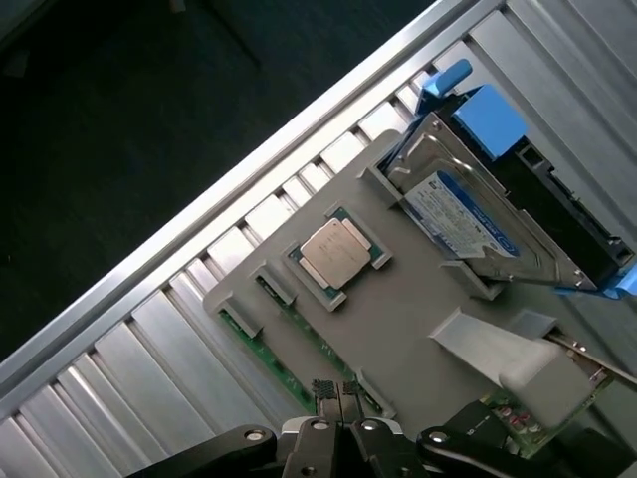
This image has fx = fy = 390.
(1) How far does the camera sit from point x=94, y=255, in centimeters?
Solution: 114.8
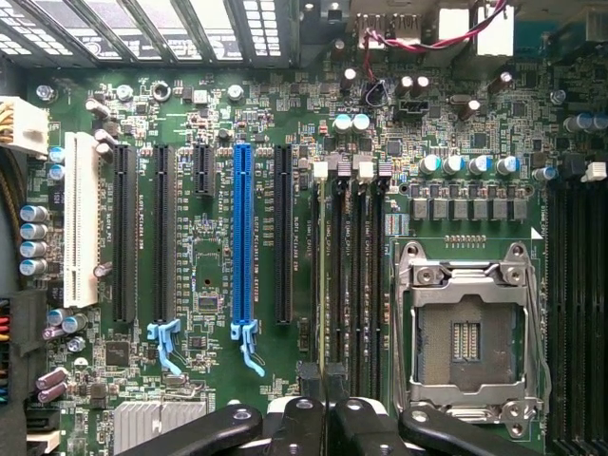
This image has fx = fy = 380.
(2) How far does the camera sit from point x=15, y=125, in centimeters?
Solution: 17.3
